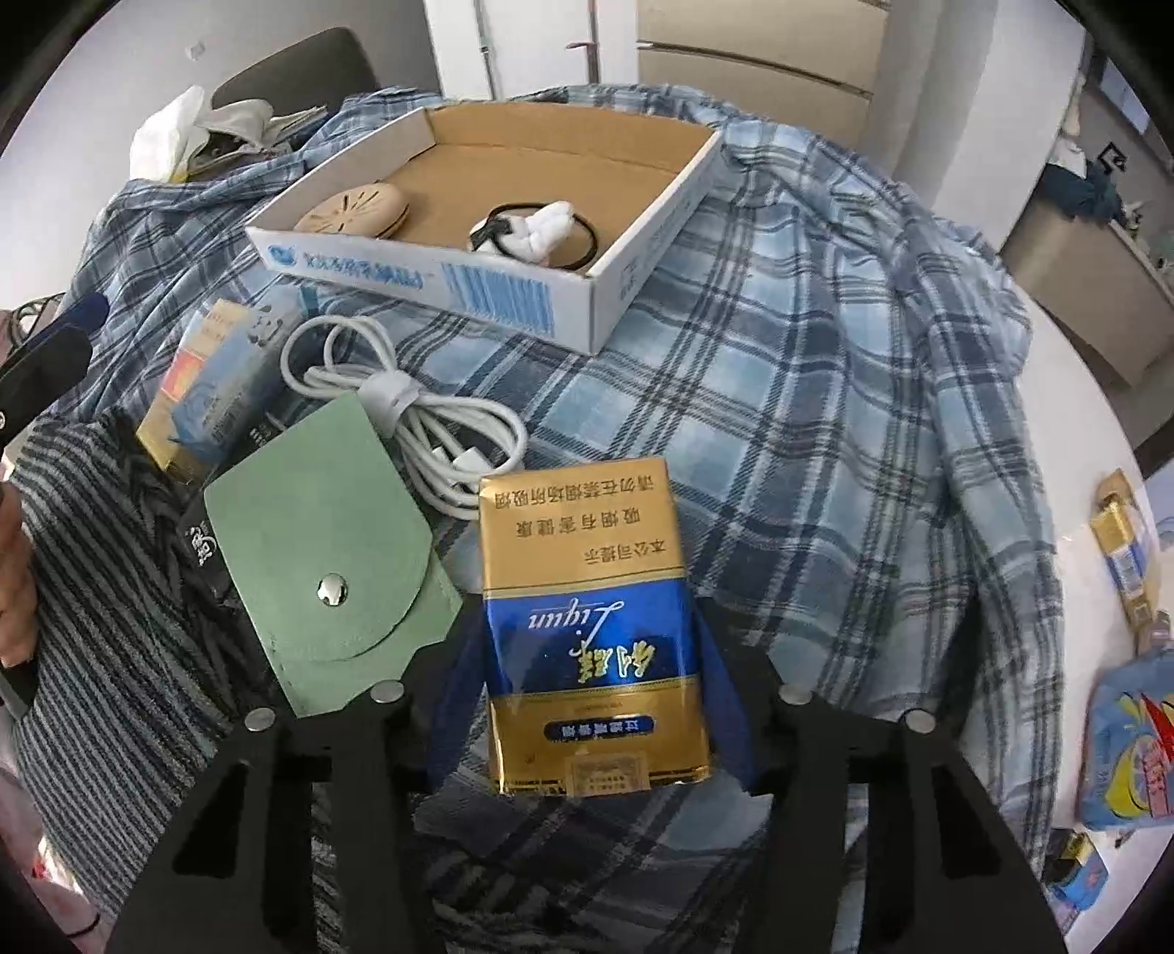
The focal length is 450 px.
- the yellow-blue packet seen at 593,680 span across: 5 cm
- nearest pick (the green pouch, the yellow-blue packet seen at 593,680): the yellow-blue packet
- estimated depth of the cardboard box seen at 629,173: 24 cm
